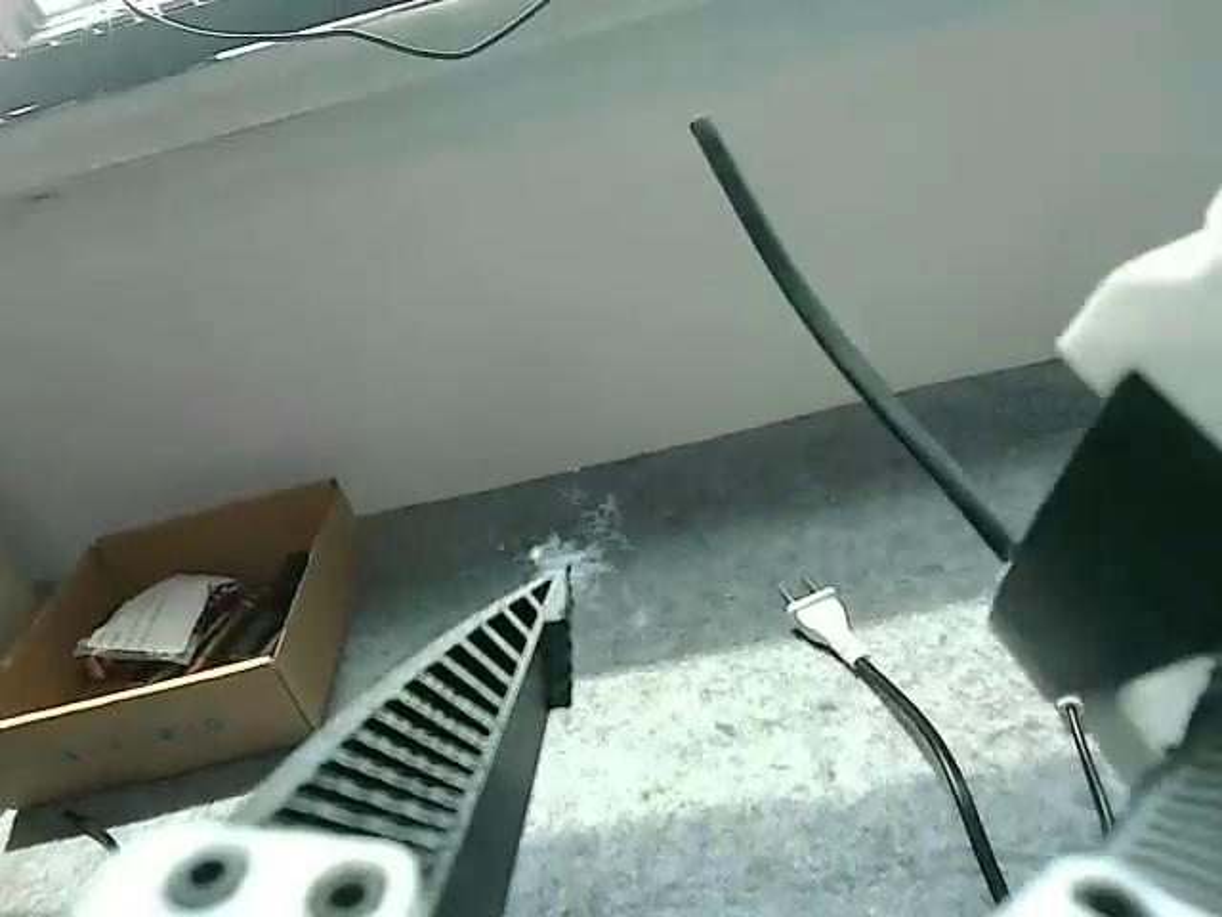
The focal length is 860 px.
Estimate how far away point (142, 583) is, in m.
0.507
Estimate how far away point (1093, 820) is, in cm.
27.5
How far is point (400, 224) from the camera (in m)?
0.460
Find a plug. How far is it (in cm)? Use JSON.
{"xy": [816, 612], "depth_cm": 36.9}
